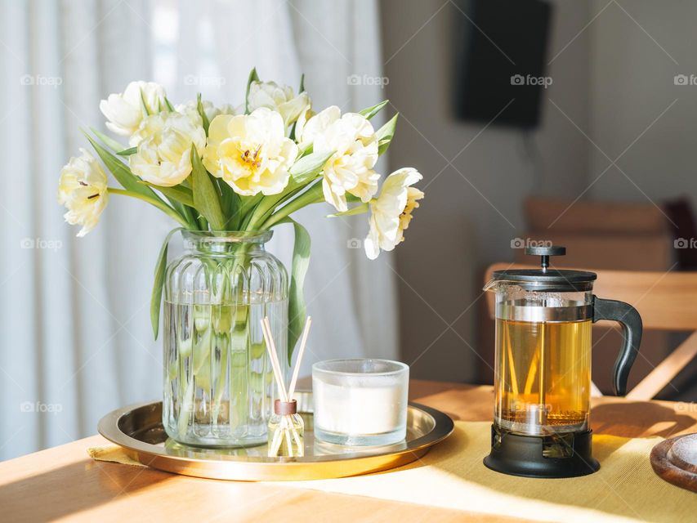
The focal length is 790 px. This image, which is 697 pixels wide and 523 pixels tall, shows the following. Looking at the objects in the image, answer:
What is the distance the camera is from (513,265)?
89.2 inches

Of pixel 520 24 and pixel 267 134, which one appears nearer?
pixel 267 134

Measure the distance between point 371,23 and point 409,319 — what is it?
0.99 metres

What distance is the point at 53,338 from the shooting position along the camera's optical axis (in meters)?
1.57

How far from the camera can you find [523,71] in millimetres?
2458

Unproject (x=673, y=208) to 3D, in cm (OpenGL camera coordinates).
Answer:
(94, 15, -227)

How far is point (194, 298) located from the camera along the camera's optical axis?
882mm

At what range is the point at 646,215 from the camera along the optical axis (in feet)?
7.54

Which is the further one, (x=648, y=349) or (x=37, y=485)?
(x=648, y=349)

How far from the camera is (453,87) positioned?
255cm

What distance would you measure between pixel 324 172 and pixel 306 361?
1.59 meters

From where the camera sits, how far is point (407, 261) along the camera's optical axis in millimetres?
2671

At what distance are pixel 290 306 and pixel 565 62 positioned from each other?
175 cm

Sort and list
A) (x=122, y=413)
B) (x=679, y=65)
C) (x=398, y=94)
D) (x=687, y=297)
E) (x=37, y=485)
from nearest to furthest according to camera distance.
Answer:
1. (x=37, y=485)
2. (x=122, y=413)
3. (x=687, y=297)
4. (x=679, y=65)
5. (x=398, y=94)

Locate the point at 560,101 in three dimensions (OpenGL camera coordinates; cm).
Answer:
(65, 49, -242)

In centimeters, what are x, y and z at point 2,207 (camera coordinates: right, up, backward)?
(-65, 10, -148)

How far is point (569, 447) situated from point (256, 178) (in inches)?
16.6

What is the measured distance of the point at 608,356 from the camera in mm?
2266

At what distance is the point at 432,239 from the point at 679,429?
1.64 metres

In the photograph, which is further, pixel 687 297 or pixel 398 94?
pixel 398 94

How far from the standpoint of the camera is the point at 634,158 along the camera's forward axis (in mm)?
2311

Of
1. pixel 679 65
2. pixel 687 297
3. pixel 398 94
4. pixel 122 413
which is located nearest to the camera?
pixel 122 413

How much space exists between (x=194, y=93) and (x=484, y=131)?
40.0 inches
